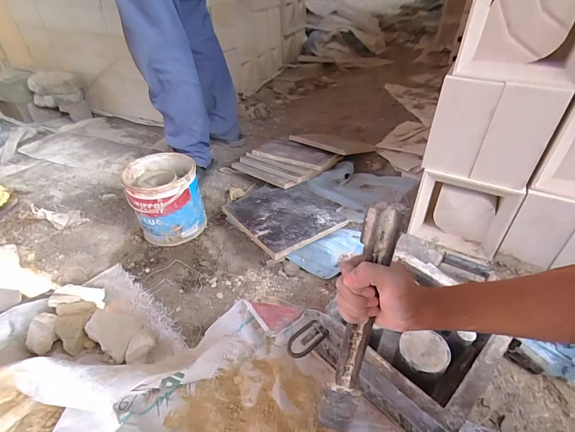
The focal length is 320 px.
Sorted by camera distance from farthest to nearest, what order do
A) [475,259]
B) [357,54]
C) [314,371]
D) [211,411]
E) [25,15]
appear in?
1. [357,54]
2. [25,15]
3. [475,259]
4. [314,371]
5. [211,411]

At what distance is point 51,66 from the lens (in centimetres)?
148.8

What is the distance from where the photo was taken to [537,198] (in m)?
0.66

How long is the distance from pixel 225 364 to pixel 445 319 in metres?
0.42

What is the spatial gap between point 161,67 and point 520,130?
2.805 ft

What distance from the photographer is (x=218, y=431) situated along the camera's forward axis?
523 mm

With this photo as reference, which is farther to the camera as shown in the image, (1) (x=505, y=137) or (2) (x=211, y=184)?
(2) (x=211, y=184)

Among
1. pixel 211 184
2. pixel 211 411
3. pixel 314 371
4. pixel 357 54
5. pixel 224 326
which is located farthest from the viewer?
pixel 357 54

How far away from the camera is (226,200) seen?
40.31 inches

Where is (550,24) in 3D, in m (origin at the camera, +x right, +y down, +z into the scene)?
(0.444, -0.323, 0.545)

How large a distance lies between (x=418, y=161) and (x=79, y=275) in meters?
1.08

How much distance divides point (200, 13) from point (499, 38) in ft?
2.57

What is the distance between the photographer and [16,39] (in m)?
1.39

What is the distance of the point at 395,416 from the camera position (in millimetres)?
527

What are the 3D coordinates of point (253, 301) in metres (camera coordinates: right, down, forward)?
(-0.075, 0.191, 0.720)

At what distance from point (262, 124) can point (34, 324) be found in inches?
45.10

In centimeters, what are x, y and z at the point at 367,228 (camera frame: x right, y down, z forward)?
(8.1, 1.3, 32.6)

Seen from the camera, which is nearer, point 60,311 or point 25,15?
point 60,311

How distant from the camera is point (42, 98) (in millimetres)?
1315

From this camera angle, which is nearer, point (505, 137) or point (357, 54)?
point (505, 137)

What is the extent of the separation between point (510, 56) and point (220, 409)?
81.1 cm

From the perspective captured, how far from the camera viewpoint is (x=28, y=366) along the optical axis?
468 mm

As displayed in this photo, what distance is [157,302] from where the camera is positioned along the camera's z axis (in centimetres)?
71.7
